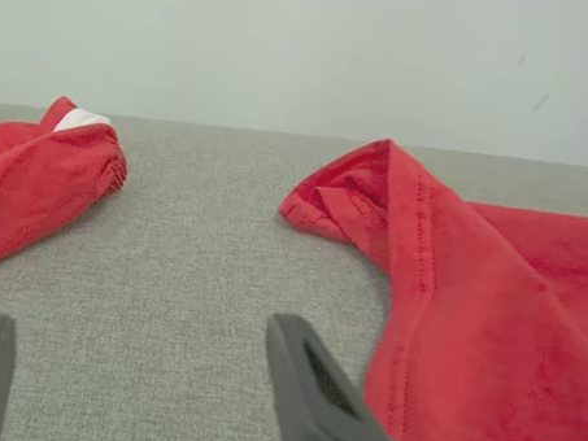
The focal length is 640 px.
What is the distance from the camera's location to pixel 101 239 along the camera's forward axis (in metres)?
0.273

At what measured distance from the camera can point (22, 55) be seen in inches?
22.23

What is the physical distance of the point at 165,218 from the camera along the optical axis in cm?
29.9

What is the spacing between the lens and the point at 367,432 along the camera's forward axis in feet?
0.269

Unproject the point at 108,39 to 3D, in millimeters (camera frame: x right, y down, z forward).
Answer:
(-168, -167, 572)

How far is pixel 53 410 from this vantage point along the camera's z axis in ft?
0.620

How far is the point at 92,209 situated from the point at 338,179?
118 millimetres

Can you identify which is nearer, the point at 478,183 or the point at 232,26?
the point at 478,183

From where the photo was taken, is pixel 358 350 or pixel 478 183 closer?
pixel 358 350

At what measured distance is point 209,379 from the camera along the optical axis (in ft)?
0.702

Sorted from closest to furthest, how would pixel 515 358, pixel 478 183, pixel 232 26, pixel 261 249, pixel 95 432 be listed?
pixel 95 432 → pixel 515 358 → pixel 261 249 → pixel 478 183 → pixel 232 26

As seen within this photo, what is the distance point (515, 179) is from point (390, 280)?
180 mm

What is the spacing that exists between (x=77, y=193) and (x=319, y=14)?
0.384 meters

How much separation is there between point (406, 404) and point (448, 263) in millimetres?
70

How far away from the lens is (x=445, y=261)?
261 millimetres

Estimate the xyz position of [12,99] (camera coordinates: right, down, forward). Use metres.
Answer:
(-0.268, -0.120, 0.579)

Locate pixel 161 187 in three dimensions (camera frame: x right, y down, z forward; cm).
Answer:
(-6.8, -1.8, 32.7)

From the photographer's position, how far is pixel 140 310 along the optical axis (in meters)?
0.237

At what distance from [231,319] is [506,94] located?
483mm

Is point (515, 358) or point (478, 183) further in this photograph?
point (478, 183)

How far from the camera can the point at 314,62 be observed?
61.1cm

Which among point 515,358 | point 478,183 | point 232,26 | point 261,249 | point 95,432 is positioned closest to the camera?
point 95,432

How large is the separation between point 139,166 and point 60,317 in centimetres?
14.2
